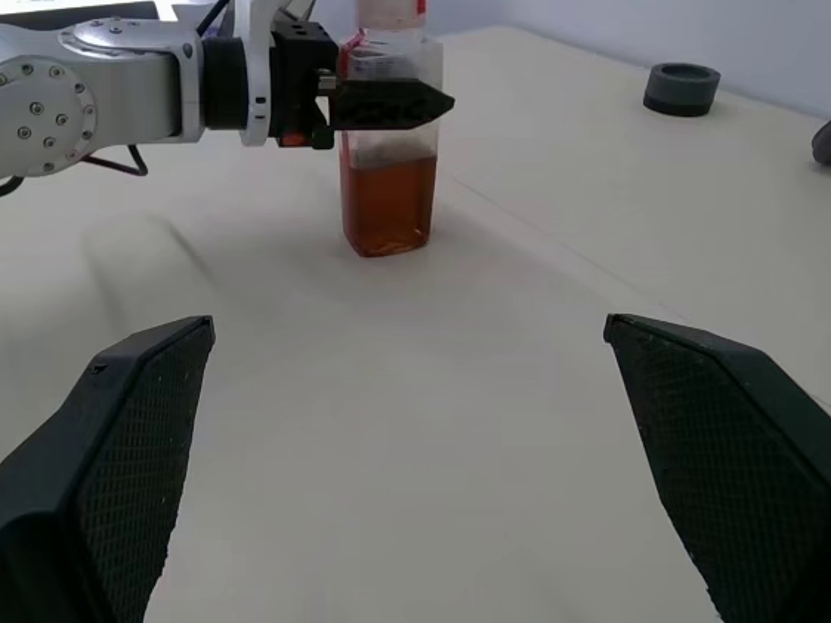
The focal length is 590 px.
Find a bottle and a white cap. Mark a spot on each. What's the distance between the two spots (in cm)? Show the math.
Bottle: at (386, 167), depth ~ 34.9 cm
White cap: at (386, 5), depth ~ 30.0 cm
Offset in the image plane ~ 7.5 cm
Depth offset = 34.9 - 30.0 = 4.9 cm
Straight-line distance = sqrt(offset in the image plane**2 + depth offset**2) = sqrt(7.5**2 + 4.9**2) = 9.0 cm
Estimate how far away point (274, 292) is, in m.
0.36
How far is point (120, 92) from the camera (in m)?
0.28
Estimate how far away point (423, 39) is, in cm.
32.0
